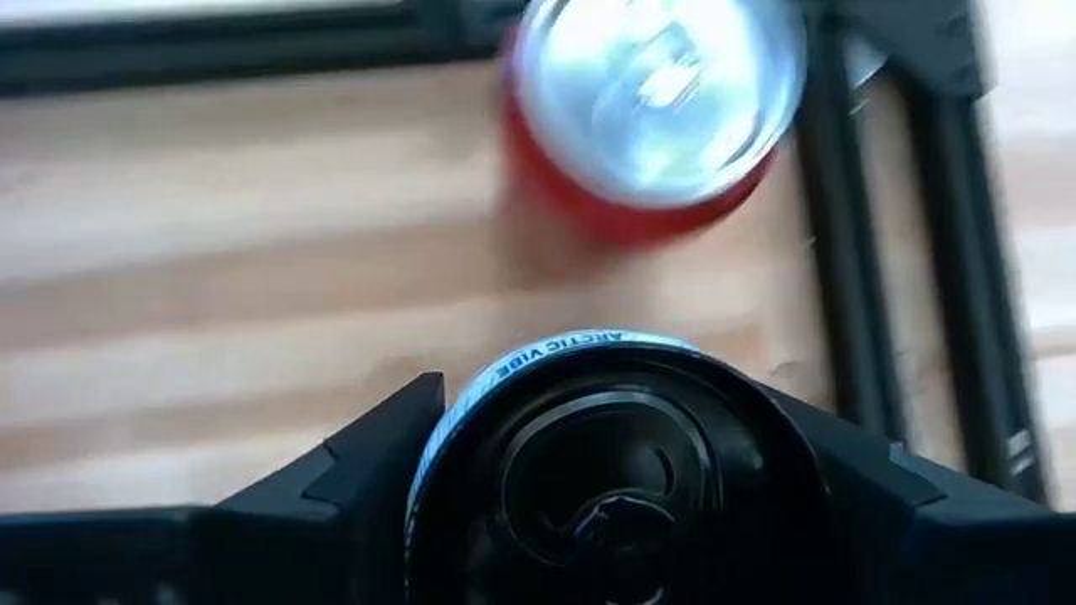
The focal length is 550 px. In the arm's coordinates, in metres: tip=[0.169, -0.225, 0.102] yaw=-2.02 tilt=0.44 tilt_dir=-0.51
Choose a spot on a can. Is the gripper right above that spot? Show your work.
Can: pixel (651, 84)
Where the gripper would land: (601, 394)
Offset right in the image ≈ 0.008 m
Offset up in the image ≈ 0.061 m
Image right, in the arm's axes = (cos(yaw), sin(yaw)) = (cos(-2.02), sin(-2.02)) = (-0.434, -0.901)
Image up, in the arm's axes = (-sin(yaw), cos(yaw)) = (0.901, -0.434)
Move = offset right × image right + offset up × image up = 0.008 × (-0.434, -0.901) + 0.061 × (0.901, -0.434) = (0.051, -0.034) m
Goal = tip + move = (0.169, -0.225) + (0.051, -0.034) = (0.220, -0.259) m
Distance to move = √(0.051² + (-0.034)²) = 0.061 m
Lined up (within 0.02 m)? 0.061 ≥ 0.02, so no
